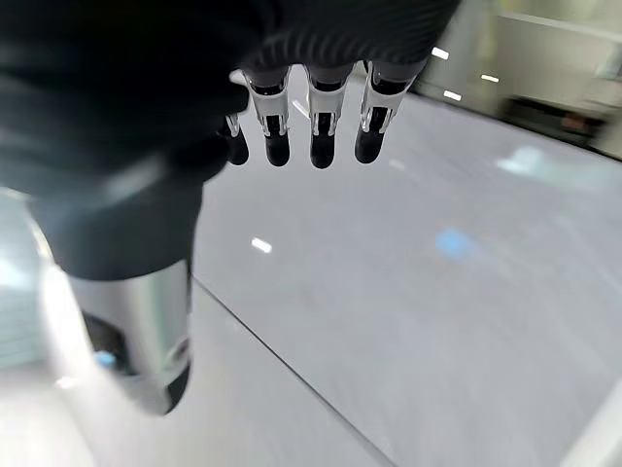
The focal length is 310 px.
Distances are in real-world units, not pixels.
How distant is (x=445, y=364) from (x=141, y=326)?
2.038 feet

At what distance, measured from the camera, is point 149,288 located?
7.5 centimetres

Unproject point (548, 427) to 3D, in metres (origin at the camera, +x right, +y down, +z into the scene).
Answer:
(0.408, 0.291, 0.488)

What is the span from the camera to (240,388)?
27.33 inches

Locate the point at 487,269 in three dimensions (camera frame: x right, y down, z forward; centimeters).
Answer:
(34.0, 3.9, 54.5)

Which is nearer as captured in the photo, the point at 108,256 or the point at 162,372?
the point at 108,256

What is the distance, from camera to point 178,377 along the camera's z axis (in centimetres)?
10.7

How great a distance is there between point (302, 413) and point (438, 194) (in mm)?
515

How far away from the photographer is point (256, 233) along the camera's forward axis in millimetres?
833

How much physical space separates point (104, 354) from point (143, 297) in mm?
27

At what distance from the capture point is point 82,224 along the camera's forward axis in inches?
2.21

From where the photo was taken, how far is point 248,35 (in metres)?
0.06

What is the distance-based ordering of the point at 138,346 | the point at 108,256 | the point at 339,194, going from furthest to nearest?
the point at 339,194, the point at 138,346, the point at 108,256

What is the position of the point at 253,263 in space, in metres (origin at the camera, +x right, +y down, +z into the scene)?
(-0.117, 0.043, 0.834)

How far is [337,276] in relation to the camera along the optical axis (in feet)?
2.29

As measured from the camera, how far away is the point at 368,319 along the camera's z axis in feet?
2.15

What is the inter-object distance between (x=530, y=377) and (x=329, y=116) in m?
0.58

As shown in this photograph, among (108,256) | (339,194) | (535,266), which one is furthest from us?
(339,194)

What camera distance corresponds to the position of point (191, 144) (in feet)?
0.19

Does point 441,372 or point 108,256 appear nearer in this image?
point 108,256

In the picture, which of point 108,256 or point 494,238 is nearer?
point 108,256

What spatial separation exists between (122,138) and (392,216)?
63.5 cm

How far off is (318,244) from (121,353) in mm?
647
